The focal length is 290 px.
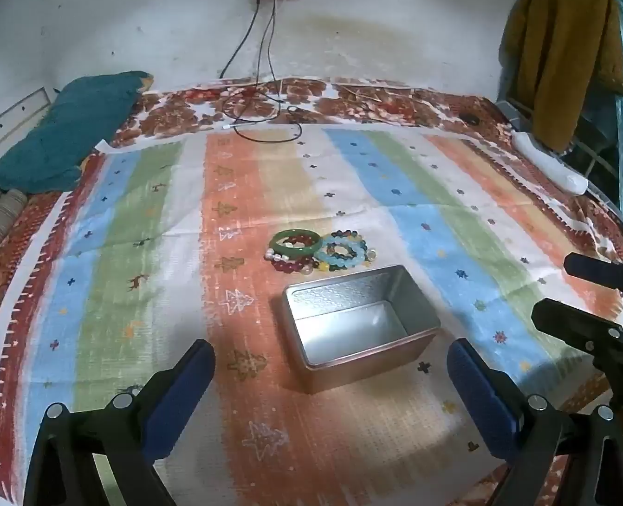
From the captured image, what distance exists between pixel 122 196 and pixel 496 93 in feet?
5.441

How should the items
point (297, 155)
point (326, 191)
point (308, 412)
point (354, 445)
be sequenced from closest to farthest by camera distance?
1. point (354, 445)
2. point (308, 412)
3. point (326, 191)
4. point (297, 155)

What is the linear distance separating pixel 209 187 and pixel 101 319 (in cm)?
31.1

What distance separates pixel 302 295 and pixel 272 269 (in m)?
0.101

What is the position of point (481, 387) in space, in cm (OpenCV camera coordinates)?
(5.5, 4.4, 7.4)

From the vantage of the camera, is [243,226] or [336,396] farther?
[243,226]

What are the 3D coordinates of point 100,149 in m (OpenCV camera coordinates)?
(-0.580, -0.285, 0.587)

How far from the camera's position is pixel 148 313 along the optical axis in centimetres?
30.7

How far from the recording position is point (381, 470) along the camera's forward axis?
0.200m

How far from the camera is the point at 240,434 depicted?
21.9 cm

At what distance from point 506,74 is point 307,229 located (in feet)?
4.724

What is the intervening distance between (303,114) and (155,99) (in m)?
0.553

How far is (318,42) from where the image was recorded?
86.9 cm

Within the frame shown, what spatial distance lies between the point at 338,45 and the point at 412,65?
0.342m

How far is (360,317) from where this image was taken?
0.332 metres

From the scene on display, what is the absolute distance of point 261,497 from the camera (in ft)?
0.577

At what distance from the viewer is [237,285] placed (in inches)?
13.77

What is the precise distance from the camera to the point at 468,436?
0.216 metres

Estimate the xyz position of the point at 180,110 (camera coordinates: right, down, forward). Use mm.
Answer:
(-431, -464, 777)

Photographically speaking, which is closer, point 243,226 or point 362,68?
point 243,226

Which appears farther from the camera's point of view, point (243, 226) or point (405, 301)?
point (243, 226)

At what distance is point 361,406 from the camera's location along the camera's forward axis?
25.2cm

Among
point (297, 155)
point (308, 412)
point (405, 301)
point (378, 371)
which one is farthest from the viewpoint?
point (297, 155)
